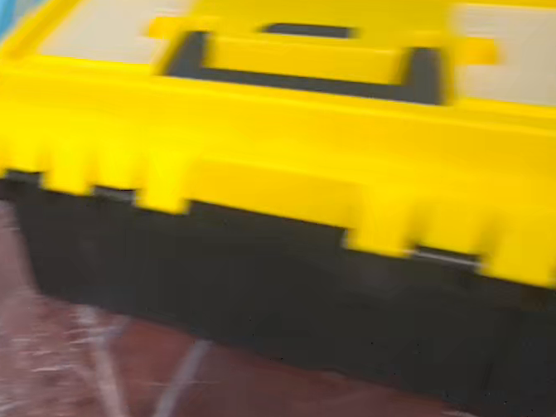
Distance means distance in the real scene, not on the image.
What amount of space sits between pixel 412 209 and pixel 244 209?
7.1cm

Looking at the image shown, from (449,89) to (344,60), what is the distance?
5.0 centimetres

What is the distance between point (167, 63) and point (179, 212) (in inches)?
2.90

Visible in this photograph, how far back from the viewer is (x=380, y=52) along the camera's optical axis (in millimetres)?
310

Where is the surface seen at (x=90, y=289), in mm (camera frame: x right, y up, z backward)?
(-129, -53, -375)

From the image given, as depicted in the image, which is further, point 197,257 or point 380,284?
point 197,257

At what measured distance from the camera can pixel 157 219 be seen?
0.968 feet

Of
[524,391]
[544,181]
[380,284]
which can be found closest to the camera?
[544,181]

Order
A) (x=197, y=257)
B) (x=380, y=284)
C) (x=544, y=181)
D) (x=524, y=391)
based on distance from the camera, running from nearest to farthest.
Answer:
1. (x=544, y=181)
2. (x=380, y=284)
3. (x=197, y=257)
4. (x=524, y=391)

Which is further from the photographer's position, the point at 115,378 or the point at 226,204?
the point at 115,378

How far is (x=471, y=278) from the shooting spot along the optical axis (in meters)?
0.288

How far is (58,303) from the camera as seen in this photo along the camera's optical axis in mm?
394

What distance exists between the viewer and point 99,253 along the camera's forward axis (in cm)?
34.6

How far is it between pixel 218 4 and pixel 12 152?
14.8 centimetres

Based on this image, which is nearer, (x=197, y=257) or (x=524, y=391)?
(x=197, y=257)

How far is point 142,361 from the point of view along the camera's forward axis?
1.209 feet

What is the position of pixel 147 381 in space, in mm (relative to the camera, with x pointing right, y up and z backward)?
(-84, -106, -358)

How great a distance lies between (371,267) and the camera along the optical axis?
296mm

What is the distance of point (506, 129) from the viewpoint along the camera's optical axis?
0.268m

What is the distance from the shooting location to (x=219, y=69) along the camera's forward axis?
300 mm

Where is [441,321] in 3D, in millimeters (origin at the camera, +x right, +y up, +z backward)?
(75, -54, -323)

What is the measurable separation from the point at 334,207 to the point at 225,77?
0.081 m

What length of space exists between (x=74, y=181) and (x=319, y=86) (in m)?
0.129
